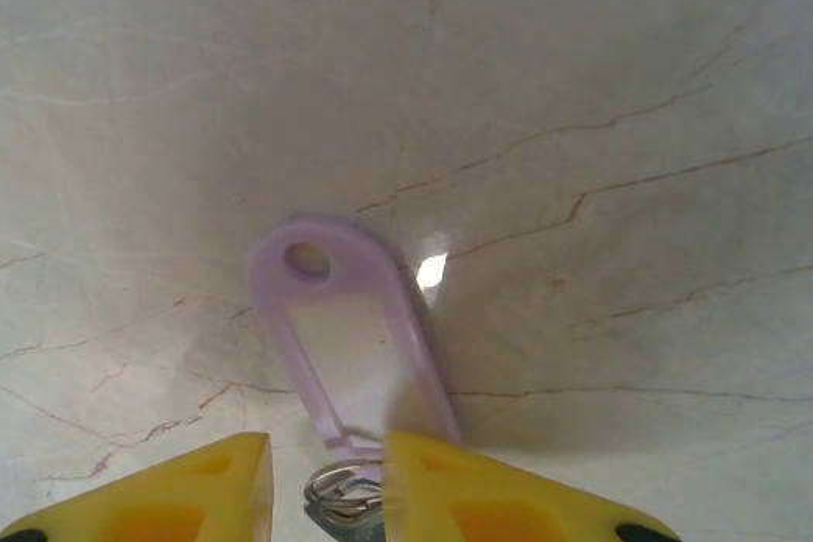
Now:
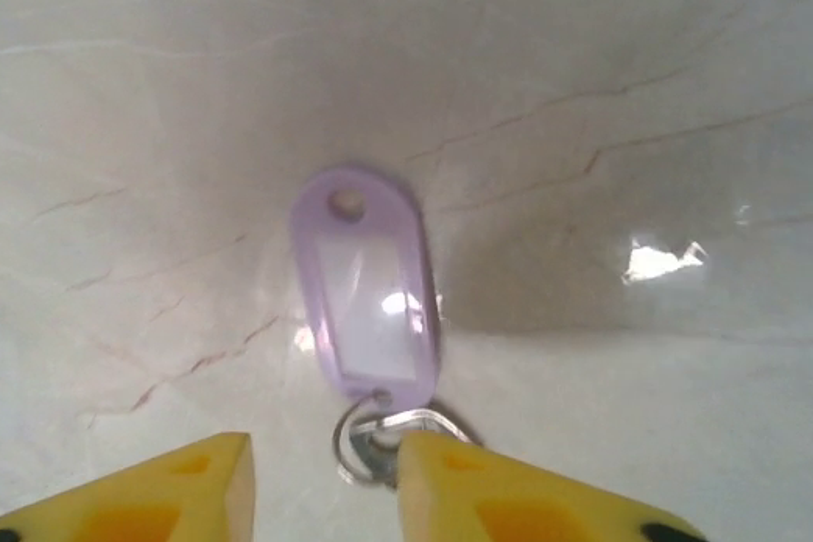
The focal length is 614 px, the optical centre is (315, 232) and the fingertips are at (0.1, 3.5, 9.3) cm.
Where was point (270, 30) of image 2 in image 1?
[180, 70]
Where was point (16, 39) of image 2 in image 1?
out of view
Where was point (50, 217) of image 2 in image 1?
out of view
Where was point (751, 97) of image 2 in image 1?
[768, 125]
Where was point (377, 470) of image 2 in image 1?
[364, 532]
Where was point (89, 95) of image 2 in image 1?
out of view
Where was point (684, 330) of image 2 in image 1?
[695, 390]
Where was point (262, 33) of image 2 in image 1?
[171, 74]
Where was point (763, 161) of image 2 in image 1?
[784, 199]
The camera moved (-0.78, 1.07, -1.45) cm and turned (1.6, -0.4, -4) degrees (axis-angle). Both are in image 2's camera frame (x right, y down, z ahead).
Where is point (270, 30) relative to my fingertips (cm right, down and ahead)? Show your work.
Match in image 1: (180, 70)
Lens distortion: small
Corrected for the turn = (180, 70) rotated by (-1.6, 0.4, 4) degrees = (196, 80)
Shift in x = 196 - 270 = -74 px
Pixels from centre = 196 - 315 = -119 px
Depth = (focal length * move right - pixels from centre * move ahead) / shift = (614 * (-0.78) - (-119) * (-1.45)) / (-74) = (-478.92 - 172.55) / (-74) = -651.47 / (-74) = 8.8 cm
Right of the camera = (x - centre x) * depth / focal length = (270 - 315) * 8.8 / 614 = -0.6 cm
Down from the camera = (y - centre y) * depth / focal length = (30 - 232) * 8.8 / 614 = -2.9 cm
Offset = (right, down, depth) - fingertips = (-0.6, -2.9, 8.8) - (0.1, 3.5, 9.3) = (-0.7, -6.4, -0.5) cm
Between the fingers? no
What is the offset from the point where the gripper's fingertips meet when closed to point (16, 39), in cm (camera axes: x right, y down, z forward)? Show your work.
Match in image 1: out of view, so can't triangulate
Estimated depth ≈ 10.1 cm
Right of the camera = (x - centre x) * depth / focal length = (16 - 315) * 10.1 / 614 = -4.9 cm
Down from the camera = (y - centre y) * depth / focal length = (39 - 232) * 10.1 / 614 = -3.2 cm
Offset = (right, down, depth) - fingertips = (-4.9, -3.2, 10.1) - (0.1, 3.5, 9.3) = (-5.0, -6.7, 0.8) cm
Between the fingers? no
